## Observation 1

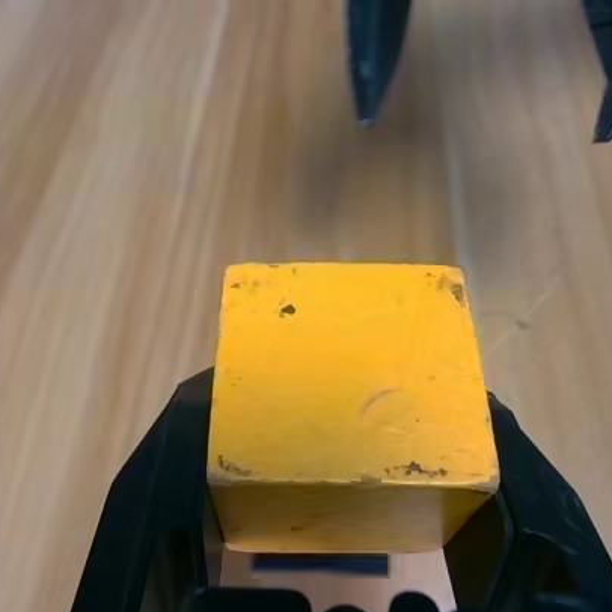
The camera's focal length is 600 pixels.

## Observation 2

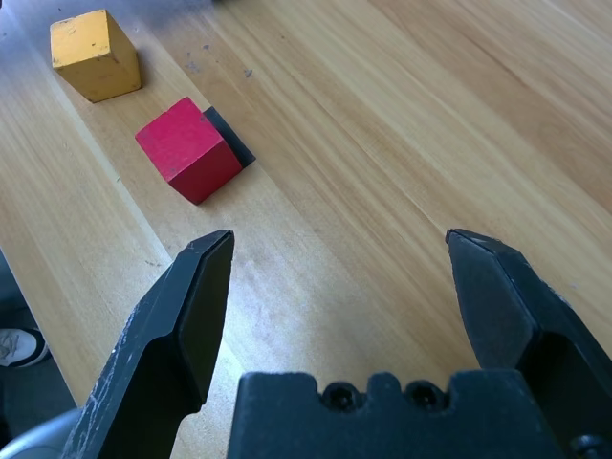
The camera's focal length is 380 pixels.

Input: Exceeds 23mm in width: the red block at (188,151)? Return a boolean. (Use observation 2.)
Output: True
